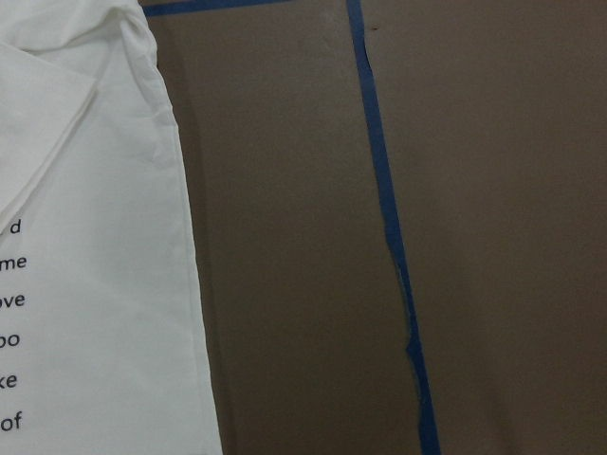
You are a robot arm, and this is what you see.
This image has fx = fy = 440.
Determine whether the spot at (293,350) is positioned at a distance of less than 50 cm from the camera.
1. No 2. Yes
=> 2
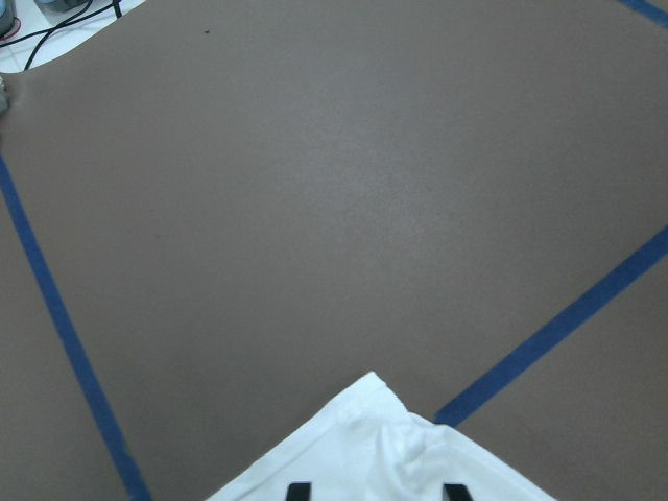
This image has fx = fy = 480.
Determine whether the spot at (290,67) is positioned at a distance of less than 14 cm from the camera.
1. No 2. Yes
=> 1
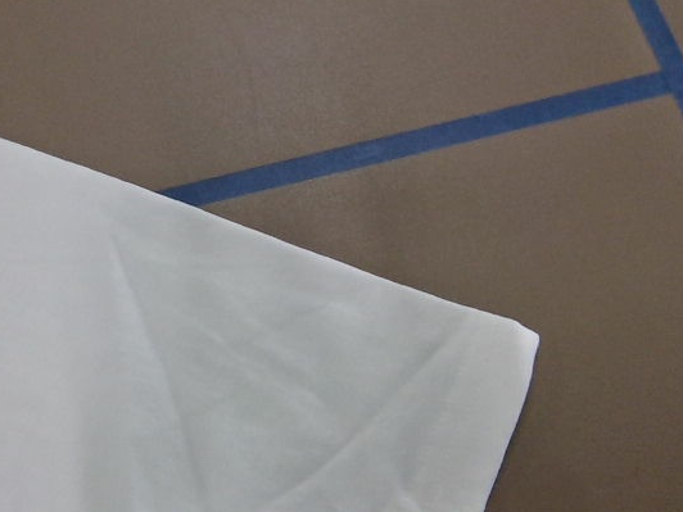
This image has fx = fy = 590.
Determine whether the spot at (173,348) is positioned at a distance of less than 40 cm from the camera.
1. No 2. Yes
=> 2
